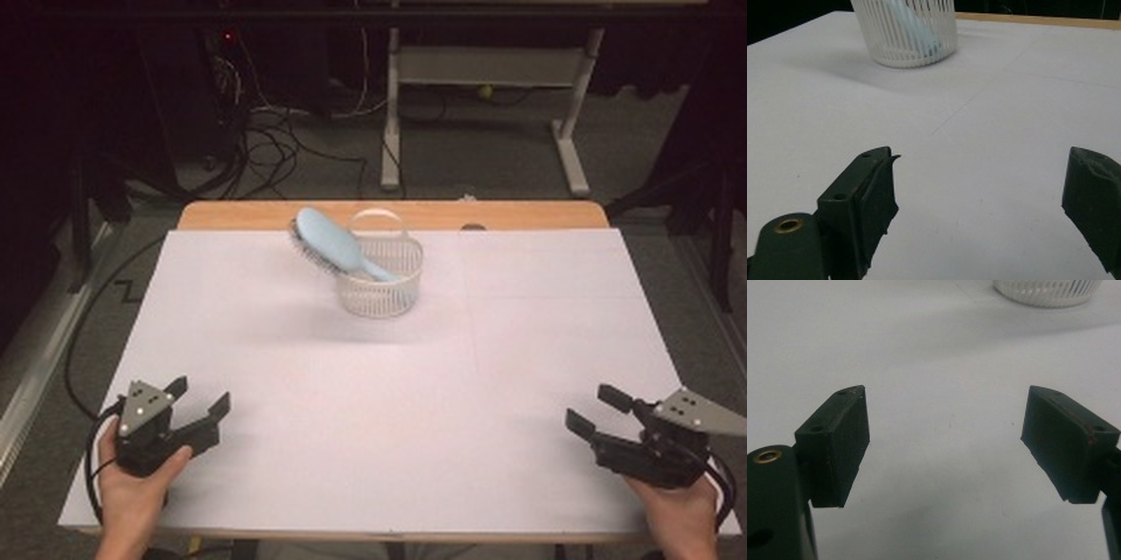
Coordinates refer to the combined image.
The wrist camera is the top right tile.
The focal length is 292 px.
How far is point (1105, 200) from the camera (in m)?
0.080
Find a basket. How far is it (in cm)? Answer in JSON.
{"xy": [907, 31], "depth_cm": 32.2}
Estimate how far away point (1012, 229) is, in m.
0.169
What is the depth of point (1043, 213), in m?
0.175
